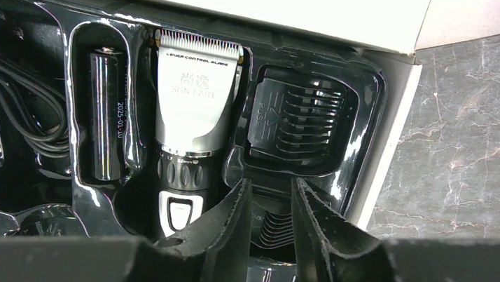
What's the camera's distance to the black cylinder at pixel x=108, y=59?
approx. 13.5 cm
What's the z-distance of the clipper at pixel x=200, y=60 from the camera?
approx. 14.9 cm
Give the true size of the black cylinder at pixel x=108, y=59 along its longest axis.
approx. 6.7 cm
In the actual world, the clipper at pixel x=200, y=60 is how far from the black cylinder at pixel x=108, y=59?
approx. 4.1 cm
